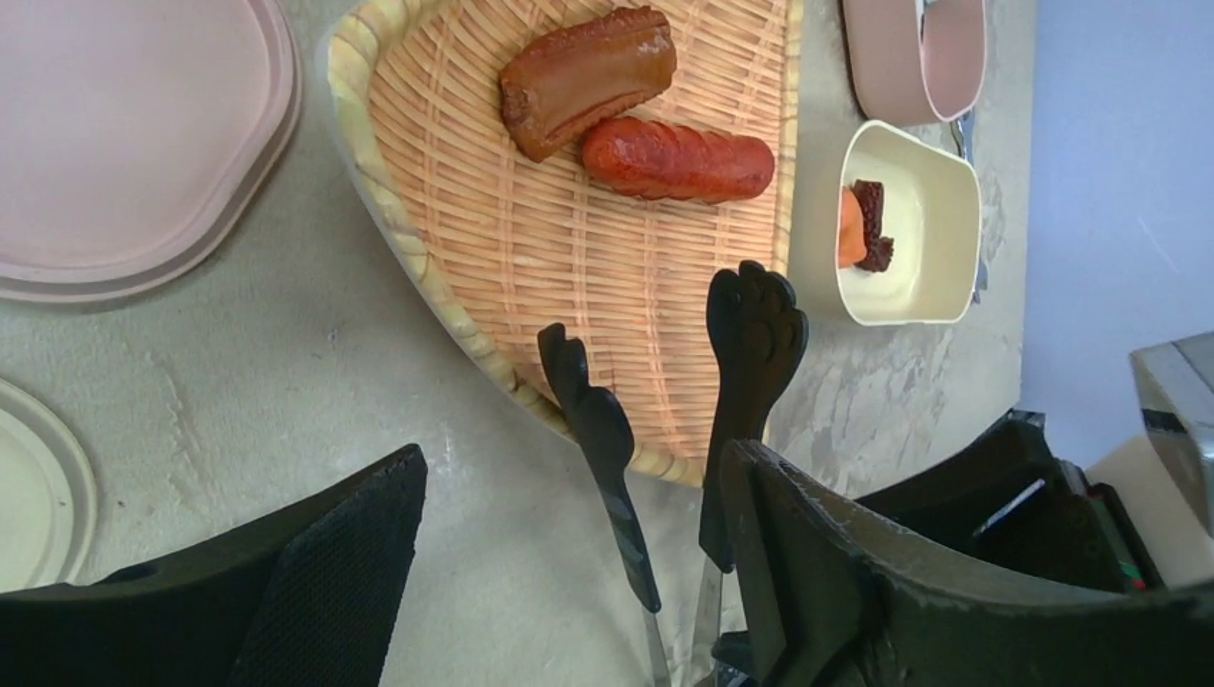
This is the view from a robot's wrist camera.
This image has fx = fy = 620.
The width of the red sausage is 26 mm.
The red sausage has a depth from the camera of 218 mm.
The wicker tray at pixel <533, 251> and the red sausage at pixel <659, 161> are 55 mm apart.
